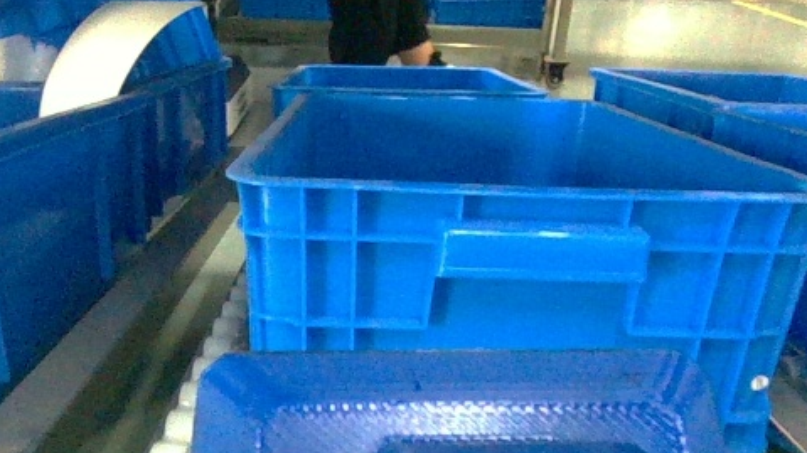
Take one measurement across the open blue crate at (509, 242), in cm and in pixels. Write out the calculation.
Actual span ≈ 31.0 cm
Edge pixels: (230, 178), (793, 308)
Apparent span = √((793 - 230)² + (308 - 178)²) = 578 px
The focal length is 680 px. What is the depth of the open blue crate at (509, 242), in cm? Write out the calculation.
Depth = focal length × actual span / apparent span = 680 × 31.0 / 578 = 36.5 cm
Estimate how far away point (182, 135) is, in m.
0.873
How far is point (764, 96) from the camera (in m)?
1.109
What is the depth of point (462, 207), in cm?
33.4
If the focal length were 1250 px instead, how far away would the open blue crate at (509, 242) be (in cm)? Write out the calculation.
Depth = focal length × actual span / apparent span = 1250 × 31.0 / 578 = 67.0 cm
